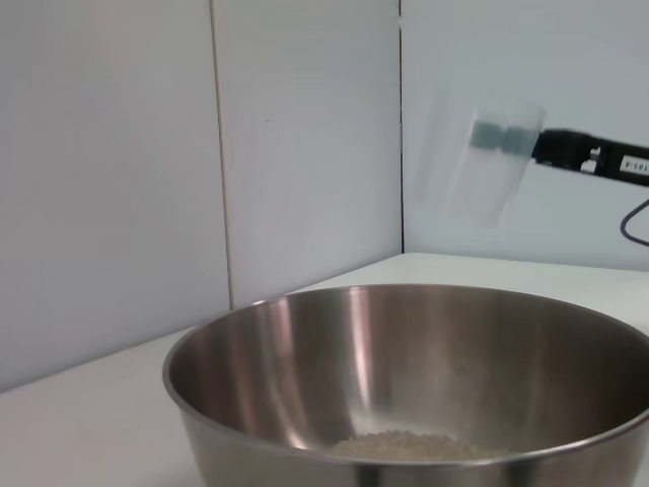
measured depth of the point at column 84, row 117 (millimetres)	523
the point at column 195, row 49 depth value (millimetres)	613
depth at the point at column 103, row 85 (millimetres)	535
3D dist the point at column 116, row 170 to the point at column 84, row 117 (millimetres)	53
